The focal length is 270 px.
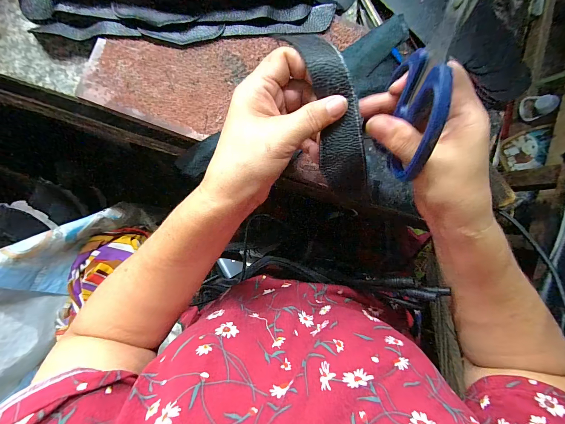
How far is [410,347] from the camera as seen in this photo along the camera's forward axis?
0.816 feet

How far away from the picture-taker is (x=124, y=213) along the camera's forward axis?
0.461 m

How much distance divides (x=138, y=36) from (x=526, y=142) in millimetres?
1126

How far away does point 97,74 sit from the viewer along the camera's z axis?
0.268 m

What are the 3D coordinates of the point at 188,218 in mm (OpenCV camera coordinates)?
(-72, 5, 209)

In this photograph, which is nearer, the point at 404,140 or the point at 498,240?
the point at 404,140

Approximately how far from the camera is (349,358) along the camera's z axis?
22.6 cm

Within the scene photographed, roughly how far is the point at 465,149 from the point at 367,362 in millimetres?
181

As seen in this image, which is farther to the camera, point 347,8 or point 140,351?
point 347,8

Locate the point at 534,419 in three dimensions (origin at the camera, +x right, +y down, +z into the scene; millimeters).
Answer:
(192, 158, 208)

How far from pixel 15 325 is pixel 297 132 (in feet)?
1.666

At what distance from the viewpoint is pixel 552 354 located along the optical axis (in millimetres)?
243

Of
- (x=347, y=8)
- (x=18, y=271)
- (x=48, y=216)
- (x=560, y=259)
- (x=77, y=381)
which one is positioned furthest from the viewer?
(x=560, y=259)

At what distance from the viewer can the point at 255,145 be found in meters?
0.188

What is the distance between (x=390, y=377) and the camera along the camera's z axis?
0.208 metres

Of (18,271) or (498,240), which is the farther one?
(18,271)

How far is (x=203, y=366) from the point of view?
0.653 ft

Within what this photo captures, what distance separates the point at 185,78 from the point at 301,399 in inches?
11.77

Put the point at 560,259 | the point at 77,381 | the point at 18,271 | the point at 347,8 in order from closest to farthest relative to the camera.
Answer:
the point at 77,381 < the point at 347,8 < the point at 18,271 < the point at 560,259

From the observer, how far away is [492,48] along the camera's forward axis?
1.122 ft

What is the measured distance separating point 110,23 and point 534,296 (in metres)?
0.474

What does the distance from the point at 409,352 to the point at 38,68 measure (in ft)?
1.510

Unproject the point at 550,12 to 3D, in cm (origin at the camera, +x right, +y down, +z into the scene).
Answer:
(93.9, -69.9, 95.4)
